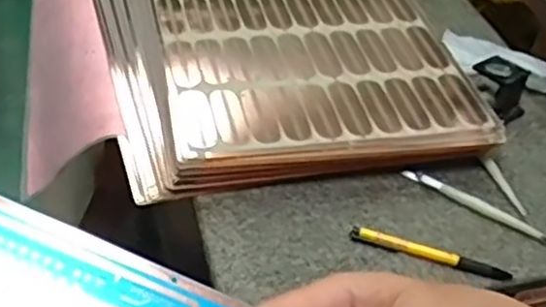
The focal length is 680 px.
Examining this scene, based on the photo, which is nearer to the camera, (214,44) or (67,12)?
(214,44)

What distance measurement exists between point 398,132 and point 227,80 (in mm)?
169

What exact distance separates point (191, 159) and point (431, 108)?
242mm

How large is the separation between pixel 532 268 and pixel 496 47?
30.8 cm

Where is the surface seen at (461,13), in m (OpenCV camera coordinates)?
(0.236, -0.178, 0.863)

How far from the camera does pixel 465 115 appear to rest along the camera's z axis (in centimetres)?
65.4

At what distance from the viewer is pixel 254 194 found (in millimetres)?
608

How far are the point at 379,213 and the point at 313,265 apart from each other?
0.280ft

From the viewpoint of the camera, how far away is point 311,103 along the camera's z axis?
2.102 ft

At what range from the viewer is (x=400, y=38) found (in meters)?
0.732

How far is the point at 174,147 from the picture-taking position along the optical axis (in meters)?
0.592

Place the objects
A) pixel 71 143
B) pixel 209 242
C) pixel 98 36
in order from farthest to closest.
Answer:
1. pixel 98 36
2. pixel 71 143
3. pixel 209 242

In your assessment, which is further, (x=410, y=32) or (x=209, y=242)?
(x=410, y=32)

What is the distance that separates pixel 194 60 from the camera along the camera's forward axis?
0.675m

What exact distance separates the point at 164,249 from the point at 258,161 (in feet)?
1.364

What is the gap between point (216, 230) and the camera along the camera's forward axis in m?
0.572

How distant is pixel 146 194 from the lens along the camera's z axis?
586mm

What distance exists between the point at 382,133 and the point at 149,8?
30.5 centimetres

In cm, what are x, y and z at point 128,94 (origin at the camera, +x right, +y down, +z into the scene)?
(-14.6, -6.0, 67.2)

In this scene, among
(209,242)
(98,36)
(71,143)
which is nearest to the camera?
(209,242)

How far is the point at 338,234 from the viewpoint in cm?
58.6

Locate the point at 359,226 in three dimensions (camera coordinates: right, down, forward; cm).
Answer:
(7.4, 6.3, 59.4)
